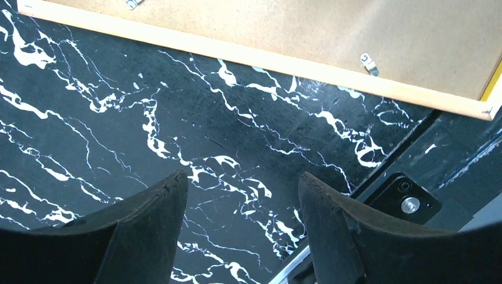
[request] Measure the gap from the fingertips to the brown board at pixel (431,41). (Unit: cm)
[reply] about 21.1 centimeters
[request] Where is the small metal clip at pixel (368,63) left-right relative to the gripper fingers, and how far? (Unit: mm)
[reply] 113 millimeters right
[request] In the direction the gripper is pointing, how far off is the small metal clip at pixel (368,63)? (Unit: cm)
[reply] about 12.1 centimeters
